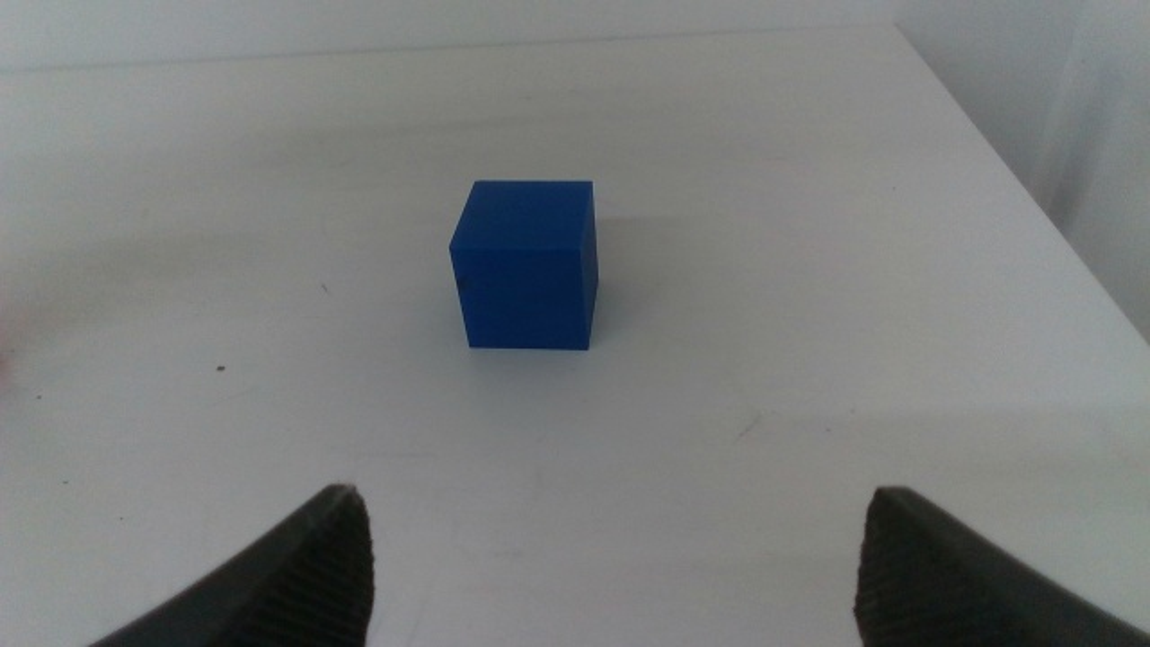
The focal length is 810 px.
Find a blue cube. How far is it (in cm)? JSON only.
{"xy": [523, 265], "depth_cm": 31.1}
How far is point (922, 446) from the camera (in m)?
0.281
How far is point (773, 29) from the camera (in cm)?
60.0
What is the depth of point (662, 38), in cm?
60.3
